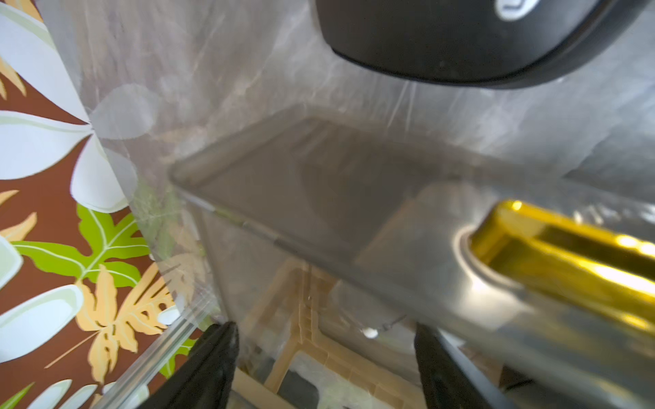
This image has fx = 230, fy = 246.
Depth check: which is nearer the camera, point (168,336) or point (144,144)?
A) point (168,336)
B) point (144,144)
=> B
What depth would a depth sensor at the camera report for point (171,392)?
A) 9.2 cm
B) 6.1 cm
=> B
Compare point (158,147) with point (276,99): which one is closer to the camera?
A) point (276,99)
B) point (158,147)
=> A
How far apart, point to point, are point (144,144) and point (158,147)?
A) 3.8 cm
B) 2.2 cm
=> B
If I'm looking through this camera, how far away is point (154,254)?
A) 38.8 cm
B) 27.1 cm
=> A
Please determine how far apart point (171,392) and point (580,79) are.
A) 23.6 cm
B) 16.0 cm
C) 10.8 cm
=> B
